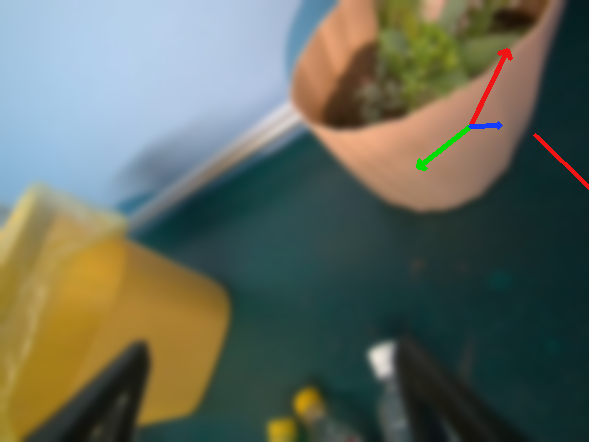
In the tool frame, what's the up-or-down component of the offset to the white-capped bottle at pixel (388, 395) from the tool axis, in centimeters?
14.3 cm down
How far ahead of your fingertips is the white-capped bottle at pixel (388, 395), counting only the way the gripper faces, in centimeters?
6.2 cm
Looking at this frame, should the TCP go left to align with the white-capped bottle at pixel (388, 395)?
No
